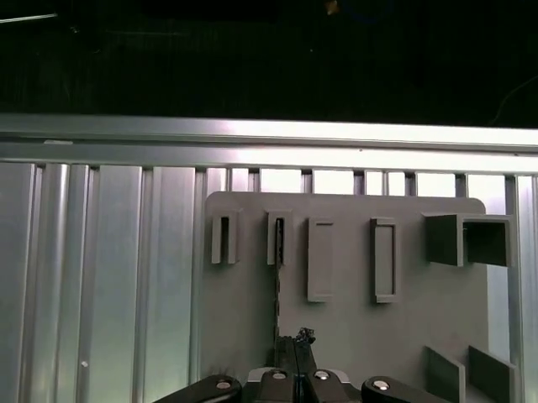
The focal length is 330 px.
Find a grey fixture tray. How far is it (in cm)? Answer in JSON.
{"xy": [383, 274], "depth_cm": 23.2}
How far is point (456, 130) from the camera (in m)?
0.256
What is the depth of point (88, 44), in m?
1.044
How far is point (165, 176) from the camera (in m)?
0.246
